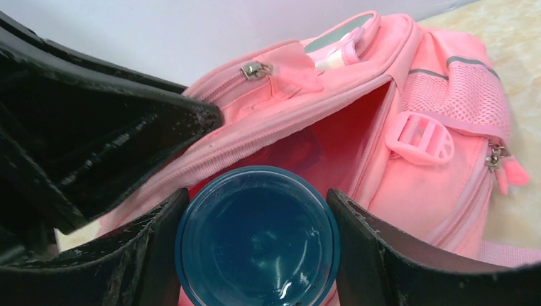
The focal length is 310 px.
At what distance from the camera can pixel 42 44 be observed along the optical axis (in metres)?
0.118

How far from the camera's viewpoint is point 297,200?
0.119m

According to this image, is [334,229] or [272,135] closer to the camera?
[334,229]

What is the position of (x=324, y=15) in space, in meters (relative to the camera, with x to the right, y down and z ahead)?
(0.084, -0.212, 0.475)

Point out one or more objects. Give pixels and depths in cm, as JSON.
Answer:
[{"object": "blue-topped round container", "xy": [256, 254], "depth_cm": 11.6}]

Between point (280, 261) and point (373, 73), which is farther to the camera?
point (373, 73)

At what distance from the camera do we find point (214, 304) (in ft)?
0.352

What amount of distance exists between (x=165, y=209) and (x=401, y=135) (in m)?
0.150

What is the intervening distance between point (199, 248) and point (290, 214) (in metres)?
0.036

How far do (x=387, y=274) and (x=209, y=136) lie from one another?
97 millimetres

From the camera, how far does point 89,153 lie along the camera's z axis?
12.1 cm

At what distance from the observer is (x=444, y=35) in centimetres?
29.8

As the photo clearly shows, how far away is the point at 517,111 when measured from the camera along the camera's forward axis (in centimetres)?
29.3

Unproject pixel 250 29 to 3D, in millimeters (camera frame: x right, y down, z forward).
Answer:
(-34, -209, 518)

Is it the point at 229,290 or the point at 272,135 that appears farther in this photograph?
the point at 272,135

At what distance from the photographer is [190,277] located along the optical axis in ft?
0.355

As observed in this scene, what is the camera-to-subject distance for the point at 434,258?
0.236ft

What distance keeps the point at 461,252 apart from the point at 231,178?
6.15 inches
